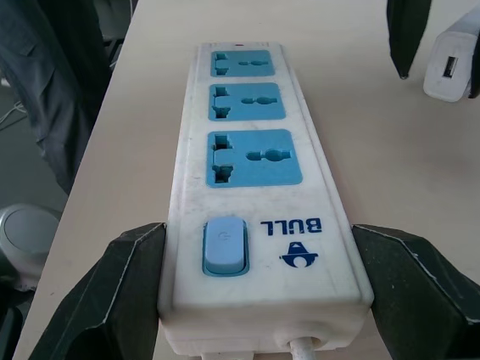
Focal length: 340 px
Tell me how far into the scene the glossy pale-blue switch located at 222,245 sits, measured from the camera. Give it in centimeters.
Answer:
8.9
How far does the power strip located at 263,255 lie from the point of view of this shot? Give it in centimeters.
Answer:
9.0
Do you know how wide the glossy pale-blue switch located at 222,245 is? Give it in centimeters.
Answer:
1.2
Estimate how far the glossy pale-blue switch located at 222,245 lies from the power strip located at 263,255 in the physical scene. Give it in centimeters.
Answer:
1.1
